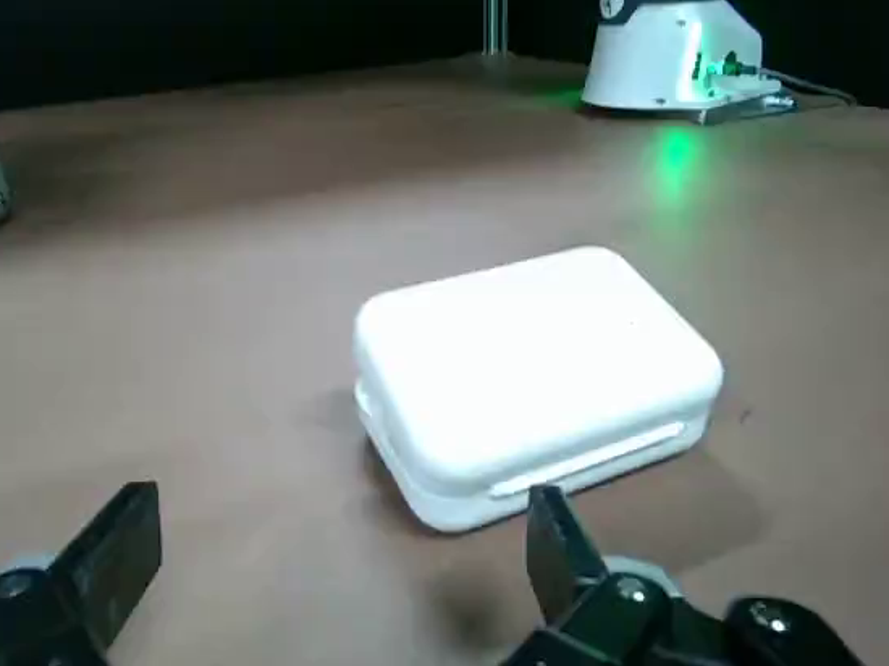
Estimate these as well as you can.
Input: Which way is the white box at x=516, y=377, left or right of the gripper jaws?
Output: right
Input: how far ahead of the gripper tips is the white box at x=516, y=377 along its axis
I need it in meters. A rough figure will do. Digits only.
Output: 0.04
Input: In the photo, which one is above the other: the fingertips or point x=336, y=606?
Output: the fingertips
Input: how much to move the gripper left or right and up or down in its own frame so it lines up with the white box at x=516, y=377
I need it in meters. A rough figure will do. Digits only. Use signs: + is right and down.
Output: 0.05, -0.02
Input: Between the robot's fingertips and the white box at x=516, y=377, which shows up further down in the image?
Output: the robot's fingertips
